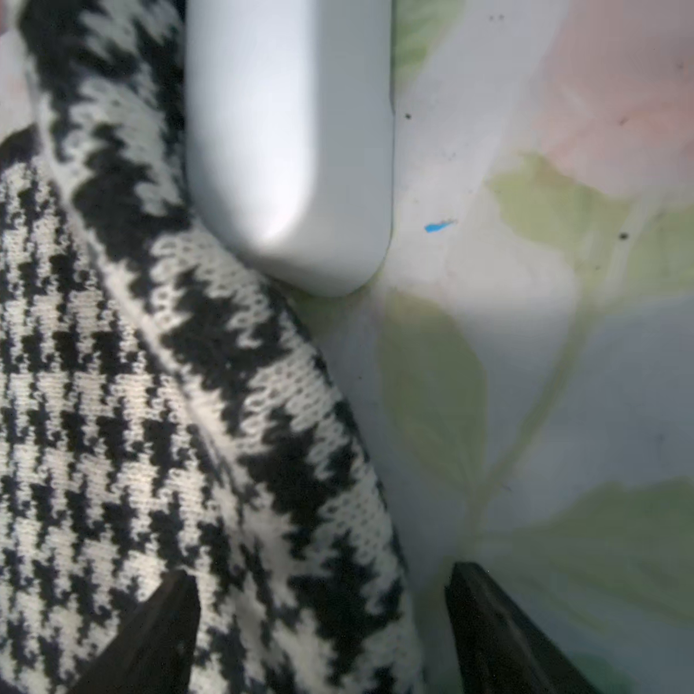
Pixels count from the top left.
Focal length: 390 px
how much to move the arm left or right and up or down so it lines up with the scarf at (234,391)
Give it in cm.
Left: 1.4 cm; up: 5.2 cm.
